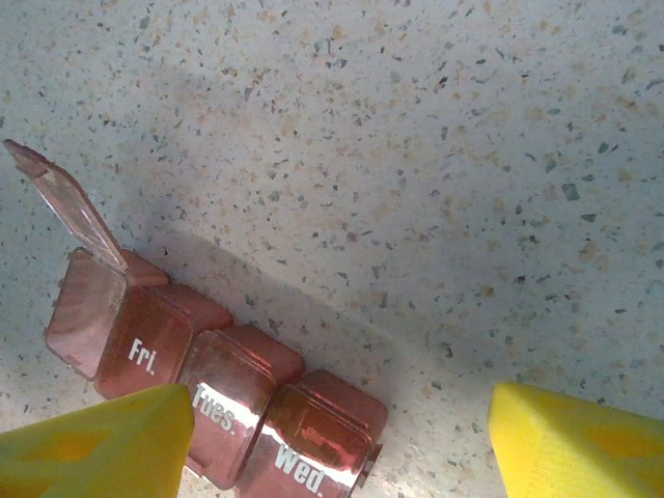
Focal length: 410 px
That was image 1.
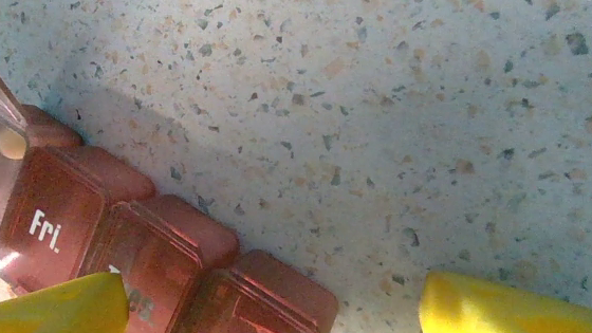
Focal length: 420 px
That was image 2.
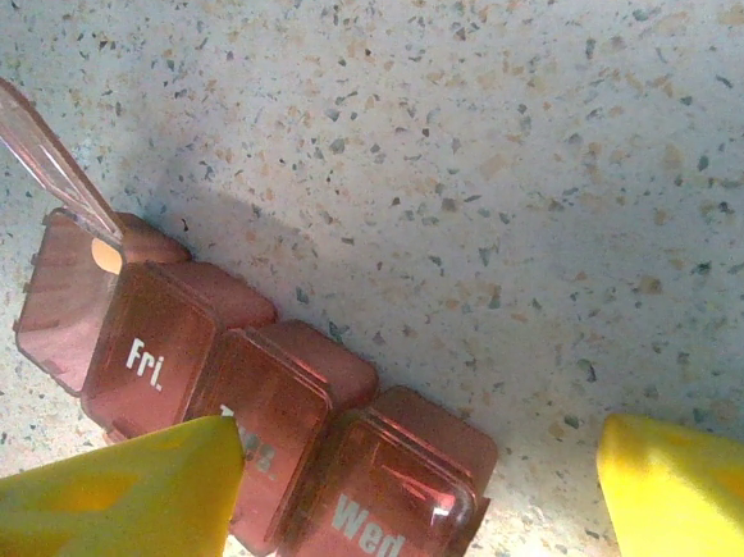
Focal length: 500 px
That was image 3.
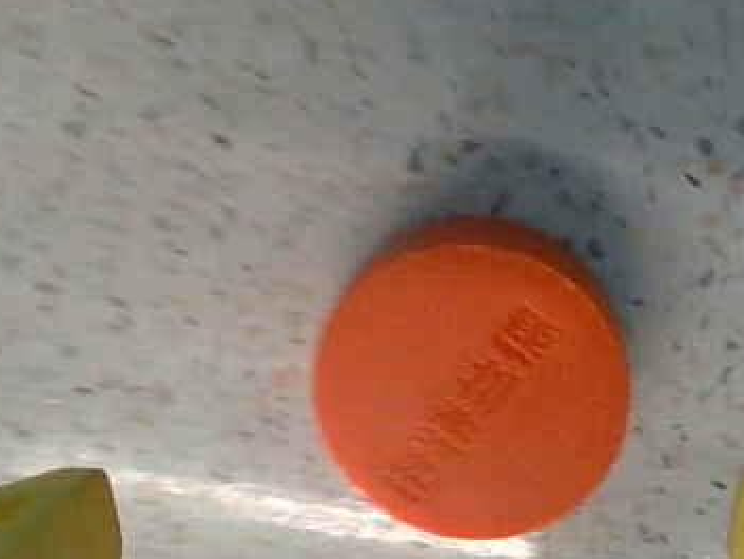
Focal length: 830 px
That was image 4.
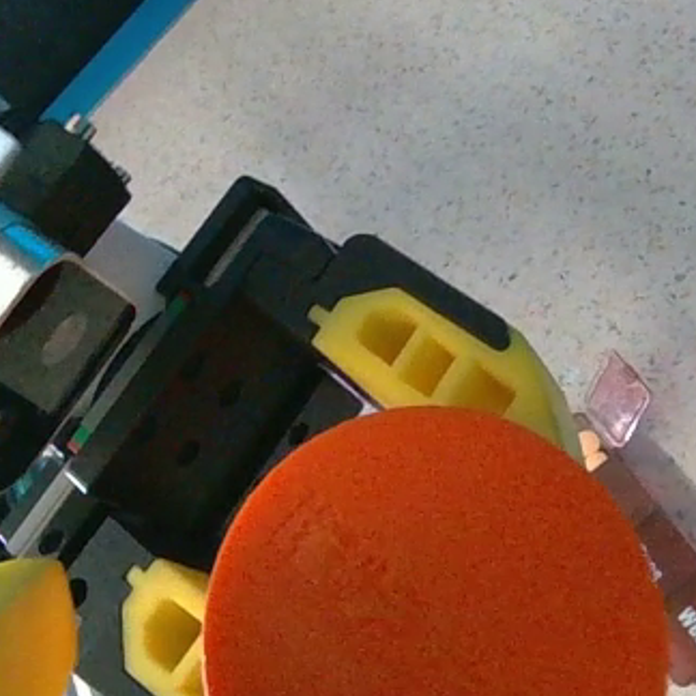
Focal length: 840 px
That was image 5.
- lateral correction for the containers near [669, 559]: right
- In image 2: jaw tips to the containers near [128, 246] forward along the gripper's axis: 0.7 cm
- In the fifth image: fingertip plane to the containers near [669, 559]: 18.6 cm
